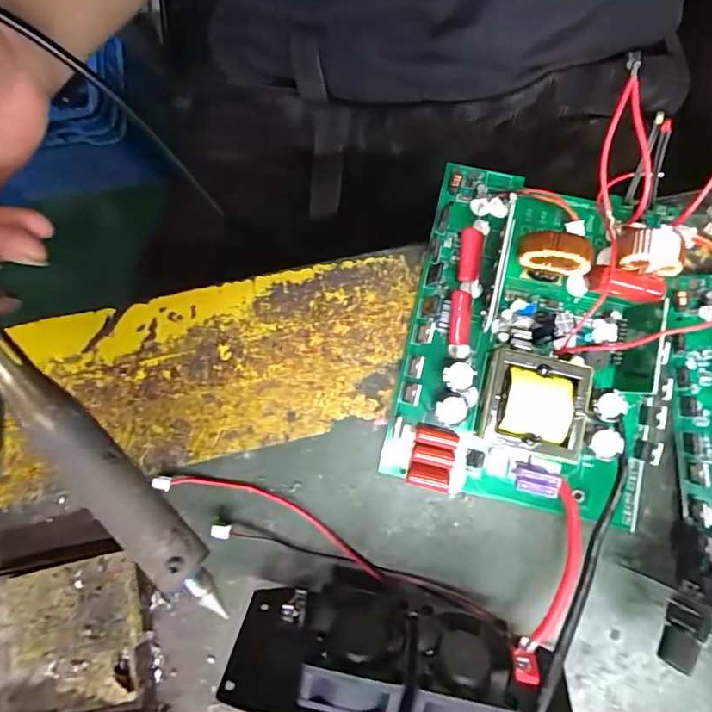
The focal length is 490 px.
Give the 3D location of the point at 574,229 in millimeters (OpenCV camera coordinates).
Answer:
(117, -68, 249)

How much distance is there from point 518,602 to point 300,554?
0.11 meters

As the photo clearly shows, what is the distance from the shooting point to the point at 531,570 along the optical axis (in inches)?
9.67

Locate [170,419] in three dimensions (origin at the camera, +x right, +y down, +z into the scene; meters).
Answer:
(-0.095, 0.031, 0.267)

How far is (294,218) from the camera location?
0.40 m

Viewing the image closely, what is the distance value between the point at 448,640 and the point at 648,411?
13.8 centimetres

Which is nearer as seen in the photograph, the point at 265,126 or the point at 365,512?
the point at 365,512

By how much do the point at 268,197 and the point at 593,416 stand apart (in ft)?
0.98

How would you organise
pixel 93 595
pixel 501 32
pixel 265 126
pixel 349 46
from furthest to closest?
pixel 265 126 → pixel 349 46 → pixel 501 32 → pixel 93 595

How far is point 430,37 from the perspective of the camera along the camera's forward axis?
287 mm

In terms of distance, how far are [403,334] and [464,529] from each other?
0.10 metres

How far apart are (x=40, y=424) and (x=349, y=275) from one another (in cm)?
15.0

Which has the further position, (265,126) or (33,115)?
(265,126)

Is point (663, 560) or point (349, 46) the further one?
point (349, 46)

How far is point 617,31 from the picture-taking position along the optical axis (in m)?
0.30

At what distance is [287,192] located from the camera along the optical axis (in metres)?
0.40

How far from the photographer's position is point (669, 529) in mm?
240

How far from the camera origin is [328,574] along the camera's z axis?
252mm

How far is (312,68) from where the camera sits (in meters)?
0.34

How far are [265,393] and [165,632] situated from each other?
0.12 metres

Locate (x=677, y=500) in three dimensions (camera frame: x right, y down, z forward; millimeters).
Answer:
(159, 70, 239)

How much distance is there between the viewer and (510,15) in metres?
0.27

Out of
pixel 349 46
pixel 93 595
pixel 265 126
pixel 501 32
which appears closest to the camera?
pixel 93 595
